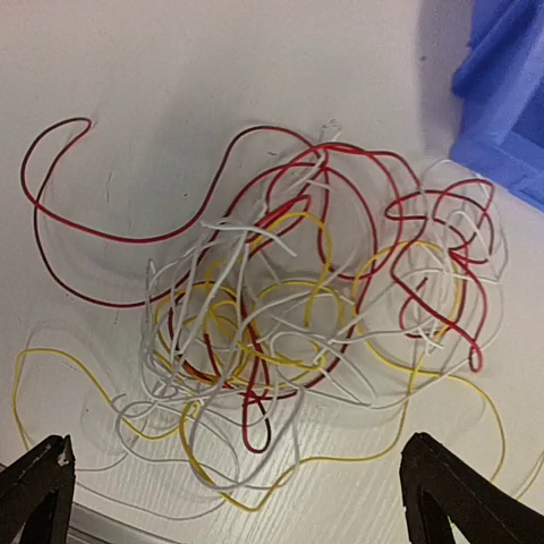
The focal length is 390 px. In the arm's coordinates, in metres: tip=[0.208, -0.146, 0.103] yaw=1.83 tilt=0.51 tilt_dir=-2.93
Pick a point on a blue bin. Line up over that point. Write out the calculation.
Blue bin: at (533, 82)
Where the gripper would land: (232, 378)
Offset right in the picture ≈ 0.125 m
Offset up in the picture ≈ 0.133 m
Picture right, in the arm's axes = (cos(yaw), sin(yaw)) = (cos(1.83), sin(1.83)) = (-0.256, 0.967)
Picture up, in the arm's axes = (-sin(yaw), cos(yaw)) = (-0.967, -0.256)
Move = offset right × picture right + offset up × picture up = 0.125 × (-0.256, 0.967) + 0.133 × (-0.967, -0.256) = (-0.161, 0.087) m
Goal = tip + move = (0.208, -0.146) + (-0.161, 0.087) = (0.047, -0.059) m
Distance to move = √((-0.161)² + 0.087²) = 0.183 m
Lined up before moving (within 0.02 m)? 0.183 ≥ 0.02, so no
